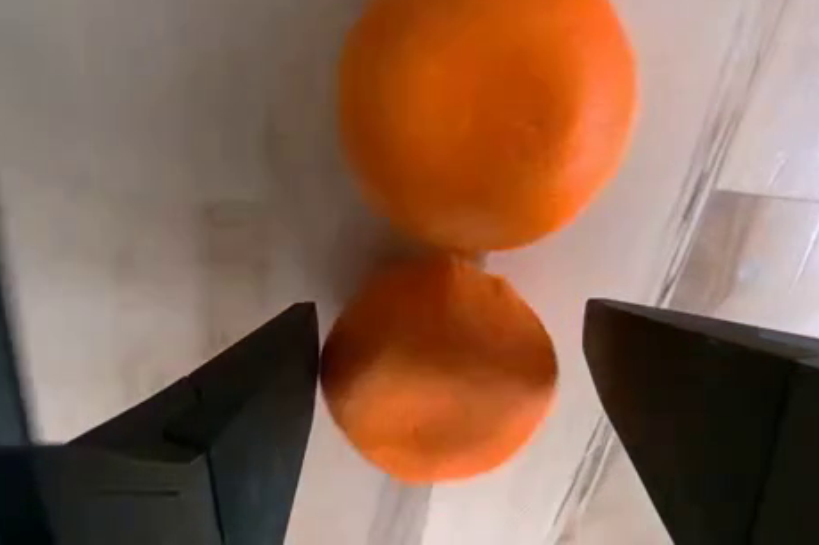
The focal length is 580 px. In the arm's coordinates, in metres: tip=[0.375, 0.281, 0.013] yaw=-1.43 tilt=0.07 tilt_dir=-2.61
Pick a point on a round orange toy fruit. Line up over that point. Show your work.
Round orange toy fruit: pixel (438, 357)
Going straight down, the gripper lands at: (457, 325)
Gap right in the image: about -0.004 m
Gap up in the image: about 0.005 m (measured in the arm's xy plane; from this camera angle, the point appears below the landing spot)
Image right, in the arm's axes = (cos(yaw), sin(yaw)) = (cos(-1.43), sin(-1.43)) = (0.140, -0.990)
Image up, in the arm's axes = (-sin(yaw), cos(yaw)) = (0.990, 0.140)
Move = gap right * image right + gap up * image up = -0.004 * (0.140, -0.990) + 0.005 * (0.990, 0.140) = (0.004, 0.005) m
New position = tip + move = (0.375, 0.281) + (0.004, 0.005) = (0.379, 0.286) m
Length of the move = sqrt(0.004^2 + 0.005^2) = 0.006 m
Lined up before the move (within 0.02 m)? 0.006 < 0.02, so yes
